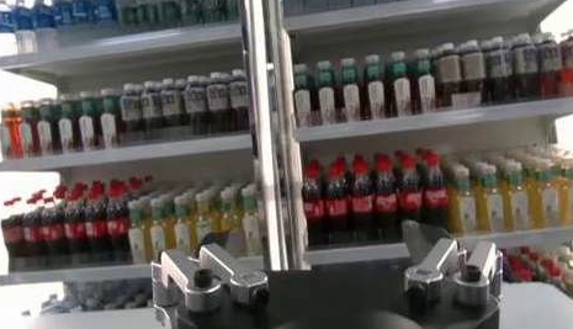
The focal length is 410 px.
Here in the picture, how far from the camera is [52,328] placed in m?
0.684

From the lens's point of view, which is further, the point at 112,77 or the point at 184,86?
the point at 112,77

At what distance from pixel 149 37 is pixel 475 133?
1.152m

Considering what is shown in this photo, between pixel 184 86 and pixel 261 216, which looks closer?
pixel 261 216

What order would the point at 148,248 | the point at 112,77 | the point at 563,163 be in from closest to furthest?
the point at 563,163, the point at 148,248, the point at 112,77

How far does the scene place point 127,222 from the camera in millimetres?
1297

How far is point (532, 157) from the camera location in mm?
1158

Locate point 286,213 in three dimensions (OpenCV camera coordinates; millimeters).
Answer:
(2, 134, 1132)

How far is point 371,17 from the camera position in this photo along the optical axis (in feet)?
3.838

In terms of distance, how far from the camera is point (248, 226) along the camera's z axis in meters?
1.220

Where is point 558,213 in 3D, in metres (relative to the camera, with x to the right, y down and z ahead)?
(0.752, 0.137, 1.079)

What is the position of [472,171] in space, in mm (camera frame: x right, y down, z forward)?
(538, 22, 1147)

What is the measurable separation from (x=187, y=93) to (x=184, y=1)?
294 millimetres

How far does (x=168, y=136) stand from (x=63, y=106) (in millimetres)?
362

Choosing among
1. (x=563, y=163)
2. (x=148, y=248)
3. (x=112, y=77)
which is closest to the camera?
(x=563, y=163)

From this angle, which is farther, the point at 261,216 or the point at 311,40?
the point at 311,40

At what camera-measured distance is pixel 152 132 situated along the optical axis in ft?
4.308

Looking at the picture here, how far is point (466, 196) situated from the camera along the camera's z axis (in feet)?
3.651

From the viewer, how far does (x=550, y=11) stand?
50.92 inches

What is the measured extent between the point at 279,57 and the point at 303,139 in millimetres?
246

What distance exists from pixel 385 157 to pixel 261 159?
45.4 cm

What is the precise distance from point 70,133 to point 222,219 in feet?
1.874

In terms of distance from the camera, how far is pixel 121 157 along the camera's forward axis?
1.294 m
